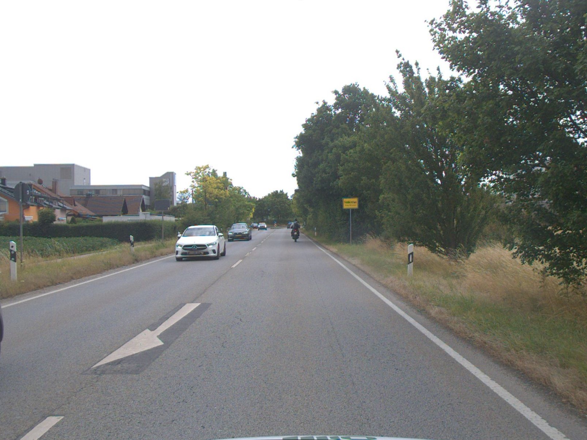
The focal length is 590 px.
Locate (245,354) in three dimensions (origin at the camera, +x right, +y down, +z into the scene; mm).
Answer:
(-550, 1473, 6816)

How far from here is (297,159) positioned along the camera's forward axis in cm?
4672

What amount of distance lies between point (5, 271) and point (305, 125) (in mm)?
39277

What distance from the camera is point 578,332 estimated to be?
7492mm

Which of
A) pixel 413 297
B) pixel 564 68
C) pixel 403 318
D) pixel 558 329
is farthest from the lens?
pixel 413 297

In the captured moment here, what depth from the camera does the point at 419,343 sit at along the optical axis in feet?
24.5

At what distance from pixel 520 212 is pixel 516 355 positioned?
12.0 feet

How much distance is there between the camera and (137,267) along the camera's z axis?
2115 cm

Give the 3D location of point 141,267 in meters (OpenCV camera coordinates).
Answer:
(-5.38, 1.62, 21.00)

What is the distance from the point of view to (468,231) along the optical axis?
62.7 feet

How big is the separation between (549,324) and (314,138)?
35857 millimetres

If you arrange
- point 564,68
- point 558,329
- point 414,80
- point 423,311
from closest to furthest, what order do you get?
point 558,329 → point 564,68 → point 423,311 → point 414,80

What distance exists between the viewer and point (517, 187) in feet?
34.4

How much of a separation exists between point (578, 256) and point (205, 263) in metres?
14.8

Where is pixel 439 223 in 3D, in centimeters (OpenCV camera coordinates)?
(472, 10, 1913)

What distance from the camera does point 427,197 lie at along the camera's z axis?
18.5 metres

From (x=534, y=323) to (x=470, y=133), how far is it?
133 inches

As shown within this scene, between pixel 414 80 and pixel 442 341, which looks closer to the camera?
pixel 442 341

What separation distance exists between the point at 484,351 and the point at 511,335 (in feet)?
1.35

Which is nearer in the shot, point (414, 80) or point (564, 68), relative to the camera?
point (564, 68)

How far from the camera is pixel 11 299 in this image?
632 cm

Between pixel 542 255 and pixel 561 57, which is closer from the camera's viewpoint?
pixel 561 57

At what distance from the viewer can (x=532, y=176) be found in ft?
31.8
